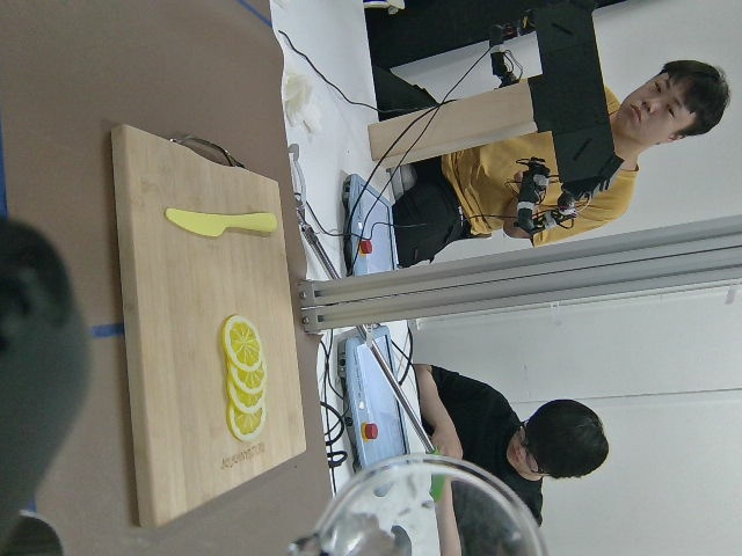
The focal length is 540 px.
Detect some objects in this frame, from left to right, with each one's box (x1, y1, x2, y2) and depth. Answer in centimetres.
wooden cutting board: [112, 125, 306, 526]; 48.2 cm
yellow knife: [165, 207, 277, 237]; 52.6 cm
yellow lemon slice: [223, 315, 262, 372]; 53.9 cm
yellow lemon slice: [227, 403, 265, 441]; 52.9 cm
yellow lemon slice: [227, 380, 264, 414]; 52.8 cm
yellow lemon slice: [227, 363, 265, 394]; 53.2 cm
white crumpled tissue: [282, 64, 321, 133]; 96.6 cm
clear glass cup: [289, 454, 547, 556]; 14.9 cm

